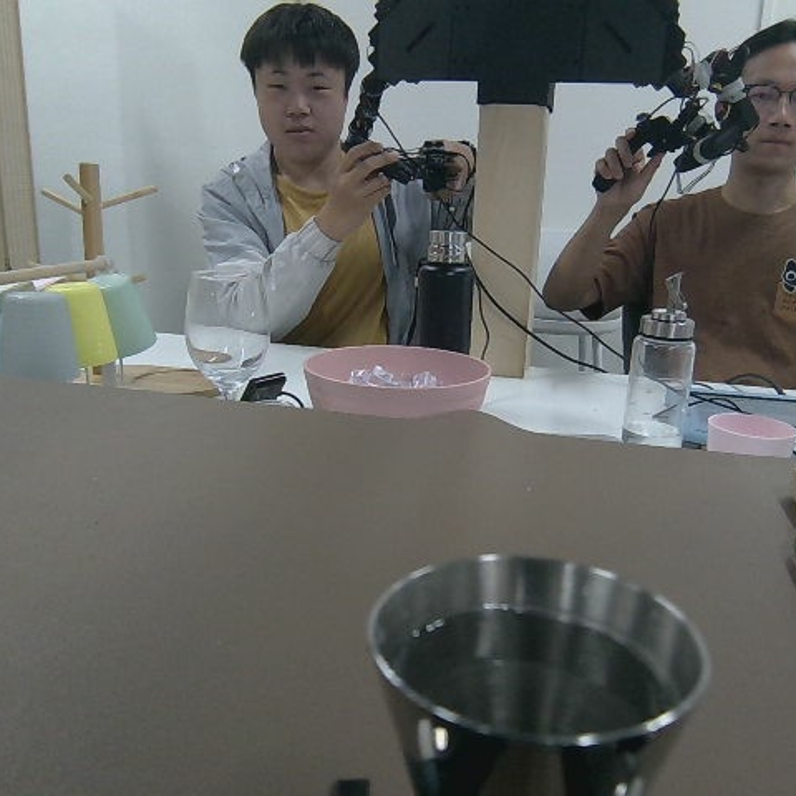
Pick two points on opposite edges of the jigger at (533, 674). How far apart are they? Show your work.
True span ≈ 4.4 cm
Edges: (380, 674), (708, 674)
Span in the image = 708 - 380 = 328 px
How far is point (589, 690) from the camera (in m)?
0.123
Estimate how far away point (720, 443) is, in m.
0.690
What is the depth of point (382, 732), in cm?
25.7
